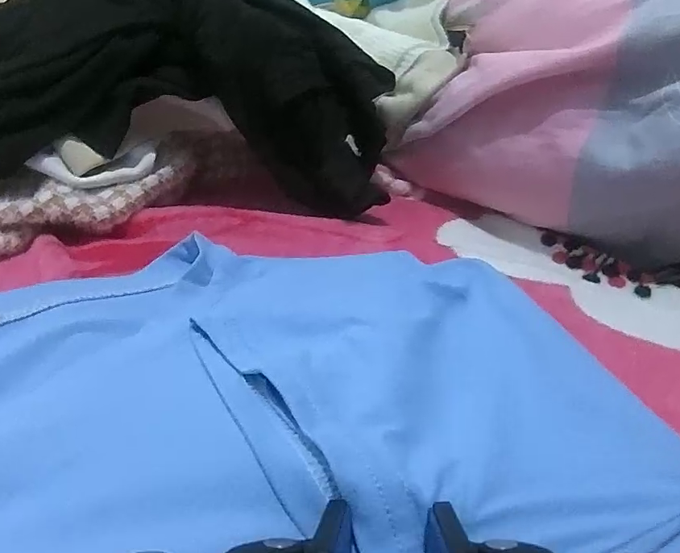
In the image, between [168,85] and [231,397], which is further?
[168,85]

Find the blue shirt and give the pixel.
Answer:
(61, 438)

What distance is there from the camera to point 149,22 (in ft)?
1.074

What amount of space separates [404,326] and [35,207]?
0.228 m

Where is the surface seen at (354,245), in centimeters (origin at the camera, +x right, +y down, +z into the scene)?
(0.8, -1.7, 33.0)

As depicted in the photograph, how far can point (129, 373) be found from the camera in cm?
21.3

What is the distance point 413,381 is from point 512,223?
0.219 m

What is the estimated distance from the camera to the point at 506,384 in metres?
0.196

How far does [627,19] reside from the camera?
0.295 m

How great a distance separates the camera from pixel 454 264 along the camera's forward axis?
29.0cm

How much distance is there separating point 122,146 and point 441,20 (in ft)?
0.842

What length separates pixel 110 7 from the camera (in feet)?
1.087

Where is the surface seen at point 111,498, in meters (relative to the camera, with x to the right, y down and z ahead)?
(-0.068, 0.063, 0.160)

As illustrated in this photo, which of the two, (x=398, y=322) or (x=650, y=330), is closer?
(x=398, y=322)

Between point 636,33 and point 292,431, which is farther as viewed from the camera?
point 636,33

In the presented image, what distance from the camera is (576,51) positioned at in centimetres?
30.8

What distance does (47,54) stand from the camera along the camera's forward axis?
1.042 ft

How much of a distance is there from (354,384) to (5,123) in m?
0.267
